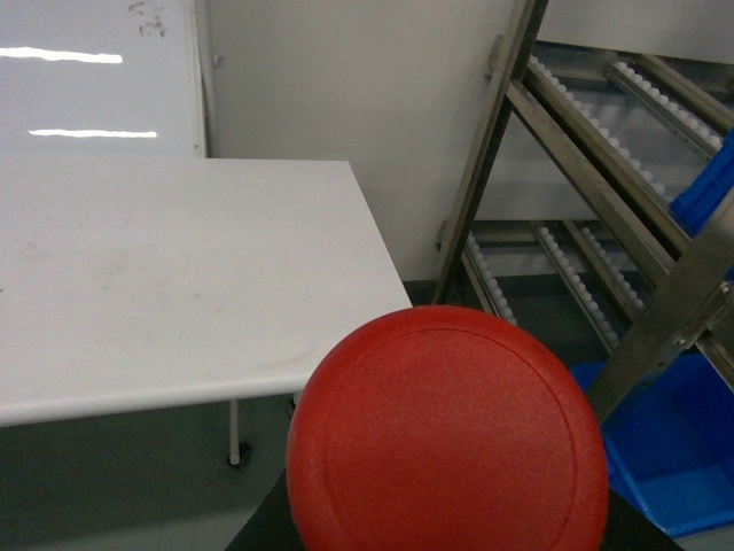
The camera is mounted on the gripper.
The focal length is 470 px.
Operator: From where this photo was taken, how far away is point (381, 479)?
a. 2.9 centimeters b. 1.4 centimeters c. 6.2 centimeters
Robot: c. 6.2 centimeters
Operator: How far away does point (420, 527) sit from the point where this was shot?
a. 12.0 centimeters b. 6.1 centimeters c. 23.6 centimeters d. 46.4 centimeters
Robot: b. 6.1 centimeters
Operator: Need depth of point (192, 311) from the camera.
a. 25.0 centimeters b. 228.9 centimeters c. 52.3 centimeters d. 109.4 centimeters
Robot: c. 52.3 centimeters
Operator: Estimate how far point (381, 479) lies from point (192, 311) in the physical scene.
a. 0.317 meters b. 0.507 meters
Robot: b. 0.507 meters
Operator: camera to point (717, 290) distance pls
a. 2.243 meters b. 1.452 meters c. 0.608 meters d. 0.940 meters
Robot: c. 0.608 meters
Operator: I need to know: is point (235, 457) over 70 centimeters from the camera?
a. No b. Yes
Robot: b. Yes
